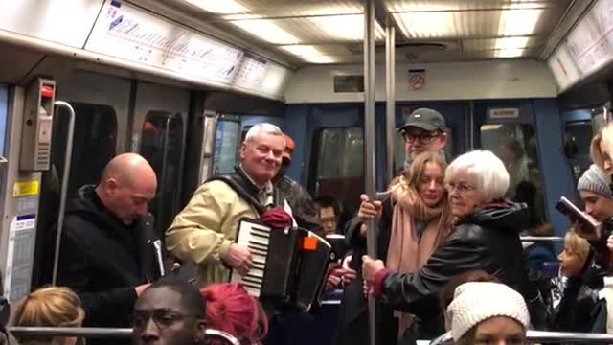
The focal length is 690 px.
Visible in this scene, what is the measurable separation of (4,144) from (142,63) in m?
0.98

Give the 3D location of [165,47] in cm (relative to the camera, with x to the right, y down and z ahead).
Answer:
(-82, -73, 405)

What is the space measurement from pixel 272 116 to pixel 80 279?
13.1 ft

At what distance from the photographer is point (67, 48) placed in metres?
3.07

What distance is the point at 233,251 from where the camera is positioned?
10.2 feet

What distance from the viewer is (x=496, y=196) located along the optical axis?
2547 mm

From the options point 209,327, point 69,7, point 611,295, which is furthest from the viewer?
point 69,7

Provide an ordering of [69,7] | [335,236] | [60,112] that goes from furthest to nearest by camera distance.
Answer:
[335,236] → [60,112] → [69,7]

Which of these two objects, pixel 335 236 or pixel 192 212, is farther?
pixel 335 236

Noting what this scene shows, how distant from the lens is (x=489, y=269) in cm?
243

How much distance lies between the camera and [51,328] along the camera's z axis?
2.05 metres

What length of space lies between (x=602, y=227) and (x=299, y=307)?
1426 millimetres

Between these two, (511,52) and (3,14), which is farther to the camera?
(511,52)

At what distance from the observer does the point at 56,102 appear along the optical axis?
128 inches

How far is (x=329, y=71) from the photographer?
21.7ft

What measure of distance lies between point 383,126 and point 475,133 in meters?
0.88

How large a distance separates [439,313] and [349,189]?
13.7ft

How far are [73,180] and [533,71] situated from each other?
428cm

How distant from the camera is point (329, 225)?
18.4 feet

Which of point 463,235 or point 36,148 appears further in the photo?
point 36,148

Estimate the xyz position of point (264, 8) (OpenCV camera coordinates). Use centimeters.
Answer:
(-23, -93, 392)

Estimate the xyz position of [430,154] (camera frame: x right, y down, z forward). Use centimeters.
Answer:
(52, -7, 290)

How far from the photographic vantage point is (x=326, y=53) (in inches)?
229
